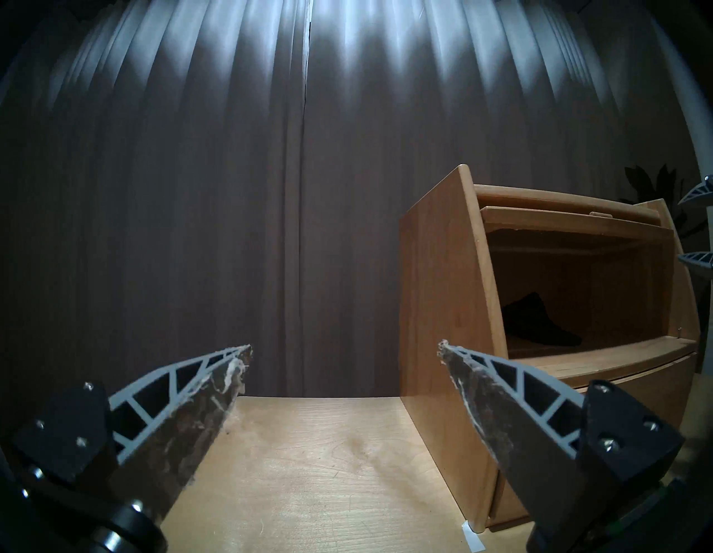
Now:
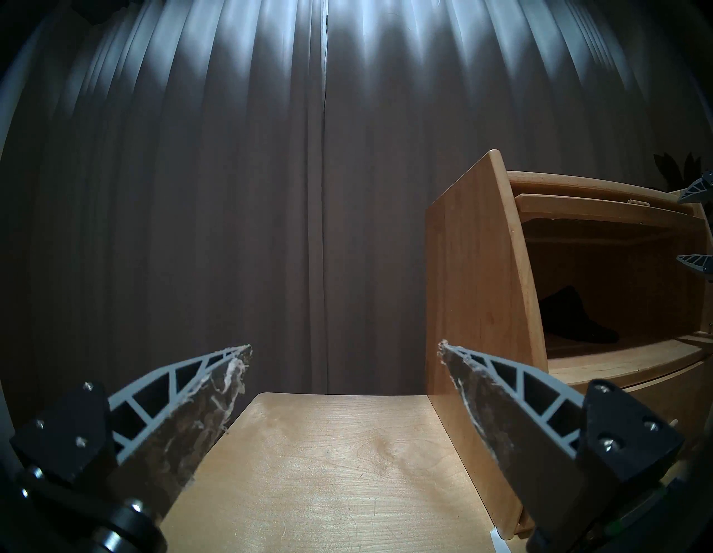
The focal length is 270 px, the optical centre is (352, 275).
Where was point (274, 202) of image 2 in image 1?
[251, 205]
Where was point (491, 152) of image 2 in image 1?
[461, 166]
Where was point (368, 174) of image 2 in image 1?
[346, 180]
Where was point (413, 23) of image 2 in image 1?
[395, 34]
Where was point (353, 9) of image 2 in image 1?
[336, 17]
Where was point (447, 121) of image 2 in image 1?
[423, 132]
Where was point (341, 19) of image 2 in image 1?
[324, 26]
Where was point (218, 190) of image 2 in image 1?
[194, 191]
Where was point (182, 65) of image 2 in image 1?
[164, 64]
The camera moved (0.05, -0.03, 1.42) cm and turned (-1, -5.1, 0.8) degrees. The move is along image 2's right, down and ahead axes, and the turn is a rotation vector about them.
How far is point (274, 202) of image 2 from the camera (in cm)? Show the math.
In image 1: (251, 205)
Lens distortion: small
With the camera's turn undone = (251, 205) rotated by (1, 5.1, -0.8) degrees = (276, 203)
Parallax in x = 276 - 274 = 2 px, too small to triangulate
Estimated depth ~ 110.2 cm
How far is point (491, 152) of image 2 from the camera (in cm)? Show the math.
In image 1: (461, 166)
Lens distortion: too large to triangulate
Estimated depth ~ 27.3 cm
